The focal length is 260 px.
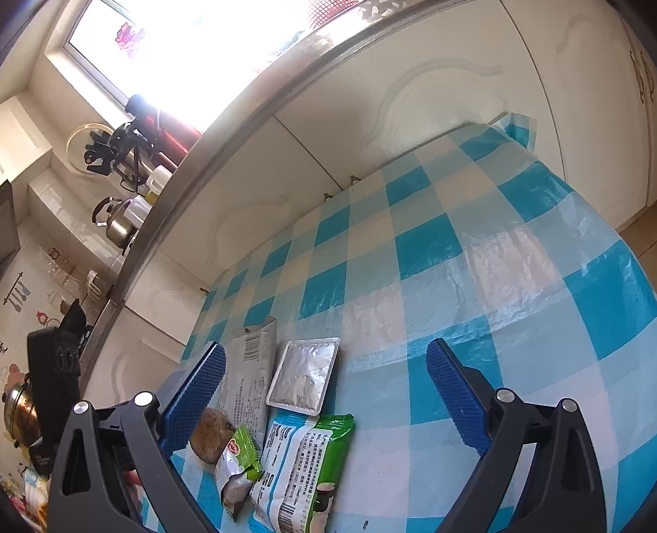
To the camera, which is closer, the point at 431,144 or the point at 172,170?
the point at 431,144

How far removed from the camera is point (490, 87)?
25.0cm

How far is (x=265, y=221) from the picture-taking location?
0.446 meters

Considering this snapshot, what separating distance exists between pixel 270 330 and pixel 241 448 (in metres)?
0.114

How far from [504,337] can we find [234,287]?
0.417 m

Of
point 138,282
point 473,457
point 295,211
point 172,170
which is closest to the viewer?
point 473,457

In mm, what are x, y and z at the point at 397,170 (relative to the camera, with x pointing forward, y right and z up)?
(319, 92, 128)

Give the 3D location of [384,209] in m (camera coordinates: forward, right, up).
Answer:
(0.280, 0.063, 0.064)

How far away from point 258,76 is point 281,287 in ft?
0.916

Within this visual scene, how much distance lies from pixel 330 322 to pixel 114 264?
121.2cm

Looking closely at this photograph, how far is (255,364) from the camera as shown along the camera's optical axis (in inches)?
8.63

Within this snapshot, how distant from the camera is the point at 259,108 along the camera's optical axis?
11.54 inches

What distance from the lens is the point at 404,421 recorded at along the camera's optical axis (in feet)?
0.404

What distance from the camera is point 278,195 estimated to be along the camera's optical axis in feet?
1.345

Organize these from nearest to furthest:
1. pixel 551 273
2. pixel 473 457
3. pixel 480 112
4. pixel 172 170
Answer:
pixel 473 457
pixel 551 273
pixel 480 112
pixel 172 170

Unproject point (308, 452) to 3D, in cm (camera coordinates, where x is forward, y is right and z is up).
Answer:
(13.2, -1.3, -11.6)

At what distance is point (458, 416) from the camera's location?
0.072m

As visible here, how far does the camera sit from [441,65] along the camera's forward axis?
244 mm

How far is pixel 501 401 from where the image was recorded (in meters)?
0.060

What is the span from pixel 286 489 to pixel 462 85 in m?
0.467

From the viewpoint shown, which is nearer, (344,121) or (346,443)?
(346,443)

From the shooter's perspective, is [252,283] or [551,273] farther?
[252,283]

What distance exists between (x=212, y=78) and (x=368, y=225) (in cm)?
91.5
